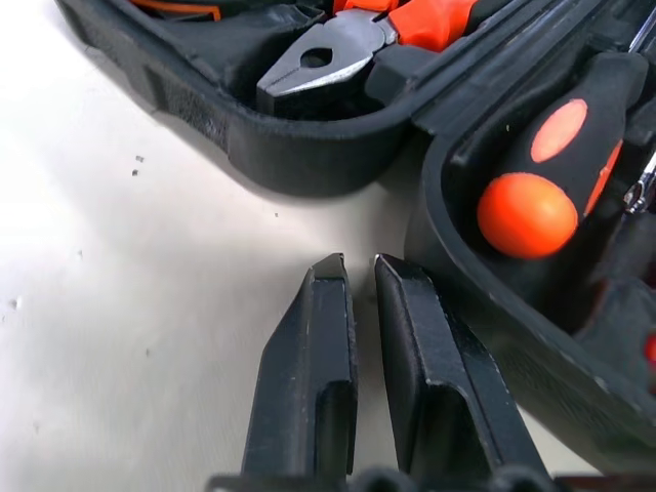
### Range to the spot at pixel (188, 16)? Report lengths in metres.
Estimated at 0.113 m.

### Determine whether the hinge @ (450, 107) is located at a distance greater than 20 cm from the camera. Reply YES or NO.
NO

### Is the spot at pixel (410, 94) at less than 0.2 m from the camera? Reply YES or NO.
YES

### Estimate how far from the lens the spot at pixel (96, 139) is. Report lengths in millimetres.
I'd say 117 mm.

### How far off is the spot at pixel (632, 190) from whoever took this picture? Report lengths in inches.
I'd estimate 4.3 in.

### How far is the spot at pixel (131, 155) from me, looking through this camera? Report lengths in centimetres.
Depth: 11.5 cm.

